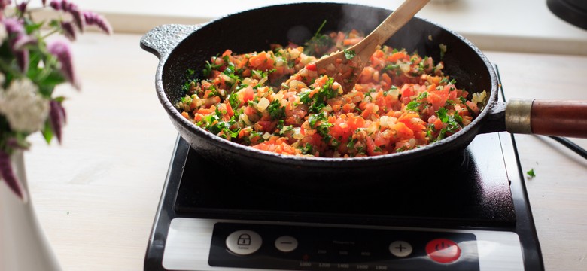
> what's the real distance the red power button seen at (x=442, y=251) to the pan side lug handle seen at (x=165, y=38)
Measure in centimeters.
Roughly 27.6 cm in a straight line.
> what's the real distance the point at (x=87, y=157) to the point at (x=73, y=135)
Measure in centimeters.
Roughly 3.8 cm in a straight line.
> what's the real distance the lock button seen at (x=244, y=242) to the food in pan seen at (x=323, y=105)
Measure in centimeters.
Roughly 13.4 cm in a straight line.
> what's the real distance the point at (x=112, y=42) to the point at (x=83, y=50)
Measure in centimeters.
Roughly 3.3 cm in a straight line.
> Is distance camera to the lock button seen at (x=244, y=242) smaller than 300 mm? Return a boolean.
false
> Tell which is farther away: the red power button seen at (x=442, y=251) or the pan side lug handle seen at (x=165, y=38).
I think the pan side lug handle.
